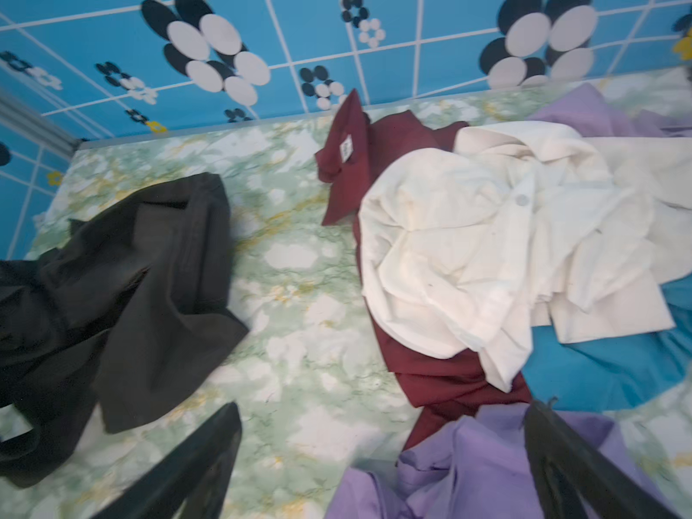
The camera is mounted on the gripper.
the spot at [391, 258] z distance from camera: 33.2 cm
the spot at [654, 175] z distance from camera: 24.0 cm
the spot at [406, 358] z distance from camera: 31.3 cm
the spot at [217, 466] z distance from camera: 8.5 cm
the spot at [145, 62] z distance from camera: 51.3 cm
the spot at [139, 358] z distance from camera: 39.5 cm
the spot at [124, 347] z-depth: 40.4 cm
distance from the spot at [391, 258] to the spot at [654, 175]: 26.3 cm
